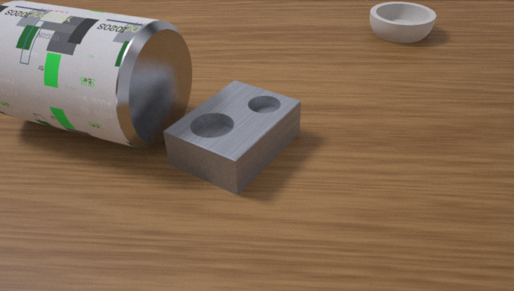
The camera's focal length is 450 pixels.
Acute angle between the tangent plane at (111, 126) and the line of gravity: 10 degrees
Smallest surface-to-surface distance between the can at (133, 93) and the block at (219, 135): 0.01 meters
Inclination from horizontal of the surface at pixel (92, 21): 7 degrees
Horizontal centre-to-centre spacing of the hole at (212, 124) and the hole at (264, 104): 0.04 meters
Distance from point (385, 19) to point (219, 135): 0.24 meters
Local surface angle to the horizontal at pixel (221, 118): 90 degrees
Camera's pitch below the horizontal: 37 degrees
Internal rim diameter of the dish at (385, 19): 0.05 meters
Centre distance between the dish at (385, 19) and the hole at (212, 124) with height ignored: 0.23 meters
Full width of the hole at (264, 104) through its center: 0.02 meters
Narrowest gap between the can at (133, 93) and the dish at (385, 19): 0.18 meters
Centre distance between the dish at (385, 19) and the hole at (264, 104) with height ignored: 0.20 meters
